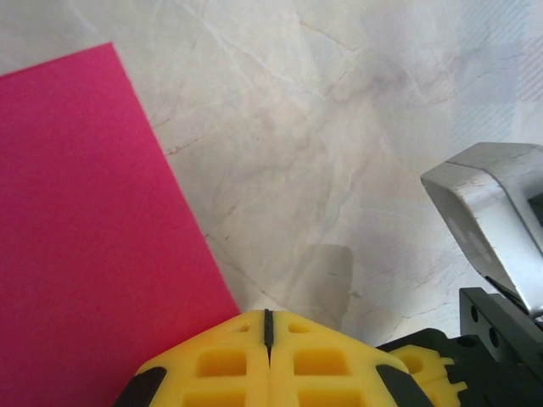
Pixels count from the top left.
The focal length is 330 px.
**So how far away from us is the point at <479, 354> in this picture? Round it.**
Approximately 4 inches.

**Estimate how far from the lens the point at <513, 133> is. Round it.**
Approximately 10 inches.

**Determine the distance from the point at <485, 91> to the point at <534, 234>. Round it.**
Approximately 7 inches.

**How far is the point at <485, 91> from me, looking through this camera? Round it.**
Approximately 8 inches.

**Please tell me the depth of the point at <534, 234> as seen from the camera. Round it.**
Approximately 3 inches.

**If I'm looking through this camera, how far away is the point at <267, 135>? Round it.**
Approximately 4 inches.

